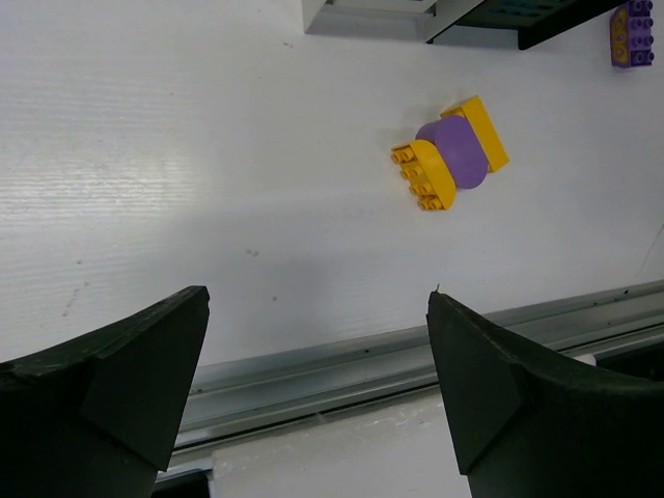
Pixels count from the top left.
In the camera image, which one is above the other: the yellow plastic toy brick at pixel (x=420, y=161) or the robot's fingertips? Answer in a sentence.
In the camera image, the yellow plastic toy brick at pixel (x=420, y=161) is above the robot's fingertips.
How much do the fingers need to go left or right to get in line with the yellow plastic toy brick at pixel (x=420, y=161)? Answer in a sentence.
To line the gripper up with the yellow plastic toy brick at pixel (x=420, y=161), it needs to move 0.074 meters right.
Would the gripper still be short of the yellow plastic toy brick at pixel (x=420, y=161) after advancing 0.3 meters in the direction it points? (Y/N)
N
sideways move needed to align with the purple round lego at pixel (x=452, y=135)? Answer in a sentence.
Relative to the jaws, the side-to-side position of the purple round lego at pixel (x=452, y=135) is 0.101 meters right.
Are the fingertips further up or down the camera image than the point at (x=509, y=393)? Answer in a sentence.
The fingertips are further up in the camera image.
